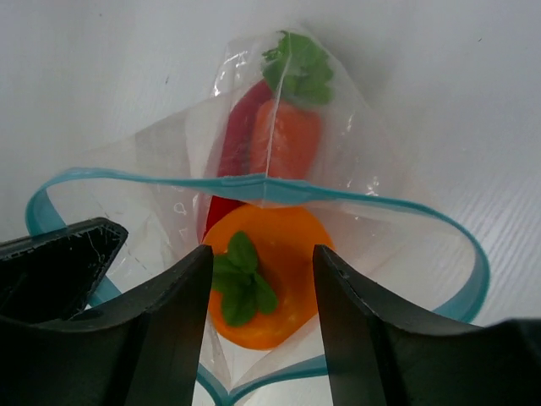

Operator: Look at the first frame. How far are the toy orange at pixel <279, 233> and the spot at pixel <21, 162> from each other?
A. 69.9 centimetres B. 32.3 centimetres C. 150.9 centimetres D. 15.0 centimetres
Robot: B. 32.3 centimetres
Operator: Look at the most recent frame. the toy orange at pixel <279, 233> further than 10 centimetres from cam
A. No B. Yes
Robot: B. Yes
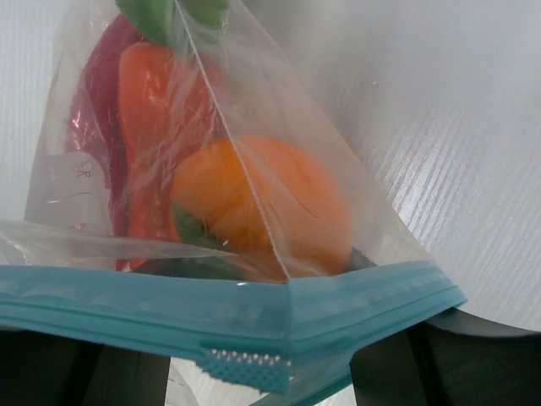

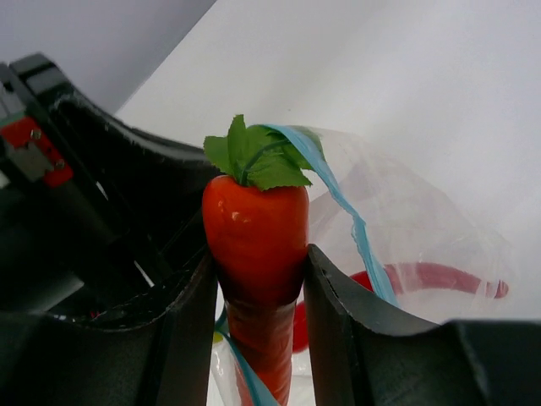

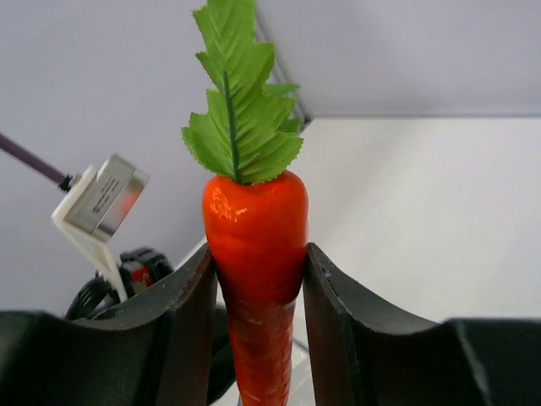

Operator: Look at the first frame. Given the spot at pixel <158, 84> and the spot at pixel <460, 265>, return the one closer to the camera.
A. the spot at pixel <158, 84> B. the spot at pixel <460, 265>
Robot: B. the spot at pixel <460, 265>
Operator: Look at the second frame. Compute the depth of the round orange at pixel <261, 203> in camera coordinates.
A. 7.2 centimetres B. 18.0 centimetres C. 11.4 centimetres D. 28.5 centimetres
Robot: C. 11.4 centimetres
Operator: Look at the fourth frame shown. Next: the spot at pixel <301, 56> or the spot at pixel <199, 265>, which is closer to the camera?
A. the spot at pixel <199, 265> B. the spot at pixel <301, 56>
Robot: A. the spot at pixel <199, 265>
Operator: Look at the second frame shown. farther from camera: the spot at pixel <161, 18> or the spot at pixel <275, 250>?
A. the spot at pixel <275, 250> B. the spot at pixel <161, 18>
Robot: B. the spot at pixel <161, 18>
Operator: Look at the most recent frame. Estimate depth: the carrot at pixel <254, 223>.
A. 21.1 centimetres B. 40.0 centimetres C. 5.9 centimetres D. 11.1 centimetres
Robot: D. 11.1 centimetres
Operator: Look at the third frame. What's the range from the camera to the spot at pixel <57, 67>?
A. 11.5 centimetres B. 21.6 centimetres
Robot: A. 11.5 centimetres
